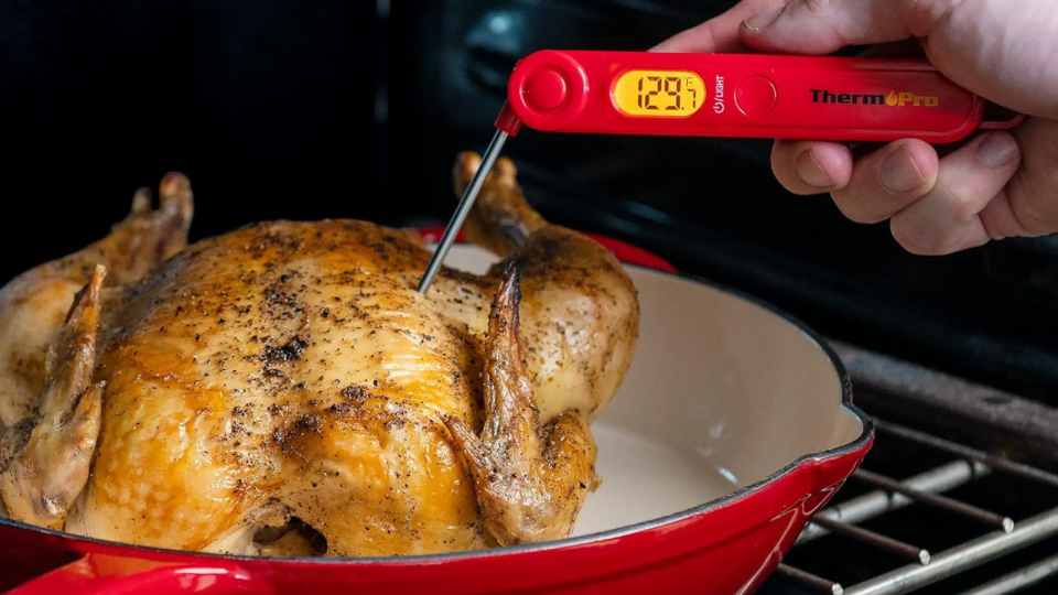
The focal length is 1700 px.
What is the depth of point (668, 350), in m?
0.684
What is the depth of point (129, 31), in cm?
76.9
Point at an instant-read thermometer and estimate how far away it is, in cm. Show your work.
Position in the image: (723, 103)
Edge pixels: (498, 120), (1018, 120)
Apparent span = 1018 − 498 = 520 px
Actual span ≈ 16.3 cm
Depth = focal length × actual span / apparent span = 1700 × 16.3 / 520 = 53.3 cm
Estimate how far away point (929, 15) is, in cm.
54.4
